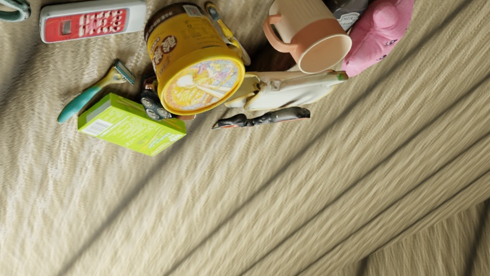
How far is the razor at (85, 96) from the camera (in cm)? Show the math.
Edges: (59, 123), (124, 64)
Actual size across the line of sight: about 12.7 cm
Size in the image = sqrt((124 - 59)^2 + (123 - 64)^2) = 88 px
Focal length: about 580 px
Depth = focal length * actual size / size in the image = 580 * 12.7 / 88 = 83.7 cm
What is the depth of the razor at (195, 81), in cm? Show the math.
Edges: (160, 101), (241, 60)
Actual size across the line of sight: about 13.4 cm
Size in the image = sqrt((241 - 160)^2 + (101 - 60)^2) = 91 px
Depth = focal length * actual size / size in the image = 580 * 13.4 / 91 = 85.4 cm
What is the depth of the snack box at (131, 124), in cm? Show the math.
Edges: (87, 109), (177, 140)
Actual size across the line of sight: about 15.0 cm
Size in the image = sqrt((177 - 87)^2 + (140 - 109)^2) = 95 px
Depth = focal length * actual size / size in the image = 580 * 15.0 / 95 = 91.6 cm
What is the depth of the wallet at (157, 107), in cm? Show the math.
Edges: (145, 78), (188, 120)
Actual size across the line of sight: about 9.7 cm
Size in the image = sqrt((188 - 145)^2 + (120 - 78)^2) = 60 px
Depth = focal length * actual size / size in the image = 580 * 9.7 / 60 = 93.8 cm
